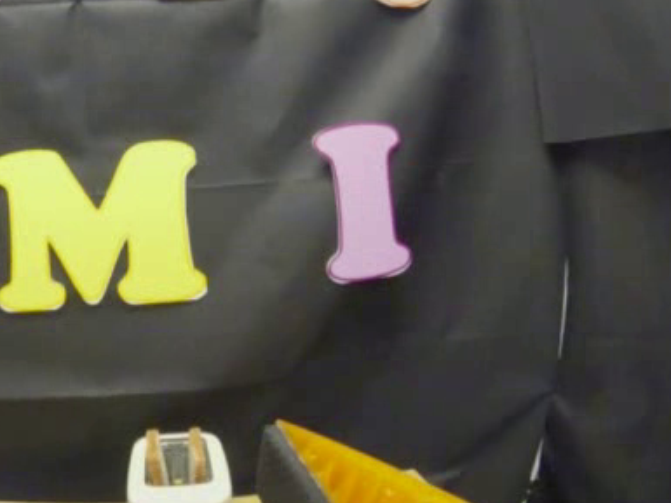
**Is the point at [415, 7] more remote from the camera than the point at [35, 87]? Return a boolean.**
true

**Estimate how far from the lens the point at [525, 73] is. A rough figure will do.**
approx. 113 cm

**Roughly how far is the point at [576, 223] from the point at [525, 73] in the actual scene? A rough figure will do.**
approx. 37 cm

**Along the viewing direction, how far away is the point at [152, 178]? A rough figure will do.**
approx. 90 cm

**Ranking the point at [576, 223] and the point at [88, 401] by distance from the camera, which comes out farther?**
the point at [576, 223]

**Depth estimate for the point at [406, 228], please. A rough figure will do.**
approx. 106 cm

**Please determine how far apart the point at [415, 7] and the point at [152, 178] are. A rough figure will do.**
approx. 69 cm

